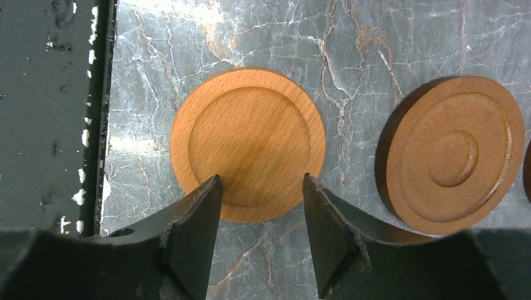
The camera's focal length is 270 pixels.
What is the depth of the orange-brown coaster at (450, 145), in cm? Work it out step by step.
Real size: about 10.7 cm
Opposite edges: (402, 219), (498, 84)
Size in pixels = sqrt((498 - 402)^2 + (219 - 84)^2) = 166 px
Depth = focal length * real size / size in pixels = 270 * 10.7 / 166 = 17.4 cm
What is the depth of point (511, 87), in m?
0.19
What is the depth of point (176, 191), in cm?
15.7
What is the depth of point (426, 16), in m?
0.17
